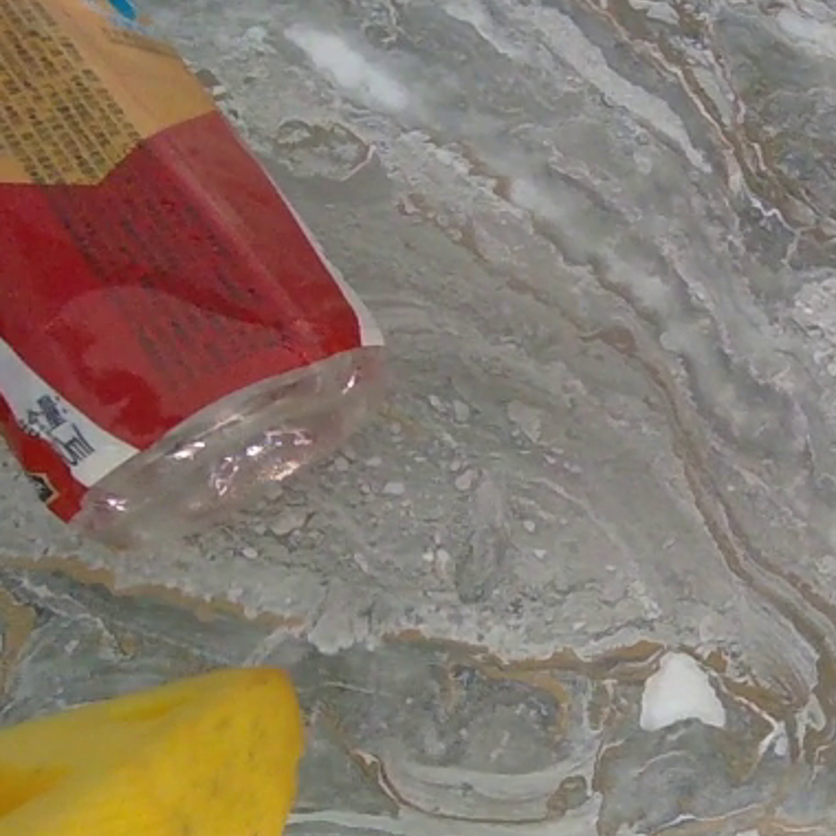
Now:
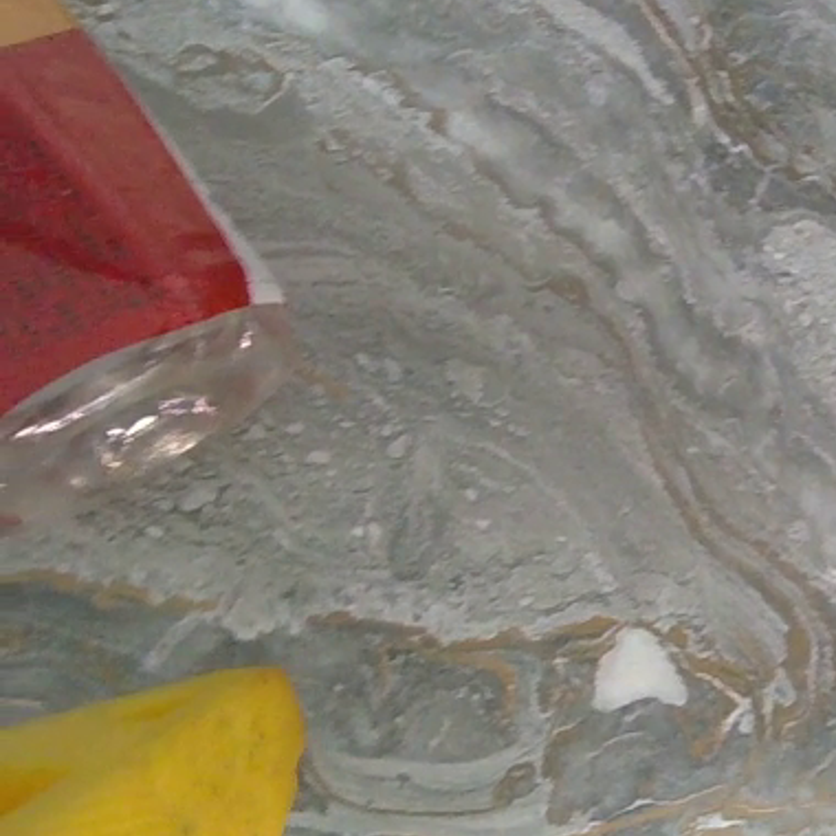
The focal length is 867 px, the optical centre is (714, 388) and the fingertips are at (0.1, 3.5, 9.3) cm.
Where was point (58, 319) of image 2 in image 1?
[207, 356]
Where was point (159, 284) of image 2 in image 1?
[289, 328]
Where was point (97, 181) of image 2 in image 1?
[240, 238]
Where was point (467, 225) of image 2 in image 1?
[528, 280]
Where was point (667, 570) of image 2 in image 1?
[707, 600]
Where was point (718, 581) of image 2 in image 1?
[754, 611]
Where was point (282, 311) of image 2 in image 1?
[382, 353]
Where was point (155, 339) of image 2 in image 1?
[283, 375]
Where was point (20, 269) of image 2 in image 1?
[178, 313]
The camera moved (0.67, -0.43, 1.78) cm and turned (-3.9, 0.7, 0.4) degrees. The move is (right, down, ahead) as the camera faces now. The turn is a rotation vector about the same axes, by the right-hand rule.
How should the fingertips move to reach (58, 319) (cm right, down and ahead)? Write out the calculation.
Same point in image 1: (207, 356)
Lens distortion: small
Without the rotation = (207, 356) rotated by (3.9, -0.7, -0.4) degrees = (190, 300)
Disparity in x = 190 - 58 = 132 px
Pixels from centre = 190 - 714 = -524 px
Depth = (focal length · move right - pixels from centre · move ahead) / disparity = (867 · 0.67 - (-524) · 1.78) / 132 = (580.89 - (-932.72)) / 132 = 1513.61 / 132 = 11.5 cm
Right of the camera ≈ -8.9 cm
Down from the camera ≈ -0.9 cm
From the fingertips = (right, down, depth) - fingertips = (-8.9, -0.9, 11.5) - (0.1, 3.5, 9.3) = (-9.0, -4.4, 2.2) cm
Between the fingers? no
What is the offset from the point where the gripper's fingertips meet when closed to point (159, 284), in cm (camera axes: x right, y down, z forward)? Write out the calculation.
Same point in image 1: (289, 328)
Lens distortion: small
Without the rotation = (289, 328) rotated by (3.9, -0.7, -0.4) degrees = (272, 271)
Disparity in x = 272 - 159 = 113 px
Pixels from centre = 272 - 714 = -442 px
Depth = (focal length · move right - pixels from centre · move ahead) / disparity = (867 · 0.67 - (-442) · 1.78) / 113 = (580.89 - (-786.76)) / 113 = 1367.65 / 113 = 12.1 cm
Right of the camera ≈ -7.9 cm
Down from the camera ≈ -1.5 cm
From the fingertips = (right, down, depth) - fingertips = (-7.9, -1.5, 12.1) - (0.1, 3.5, 9.3) = (-8.0, -5.0, 2.8) cm
Between the fingers? no
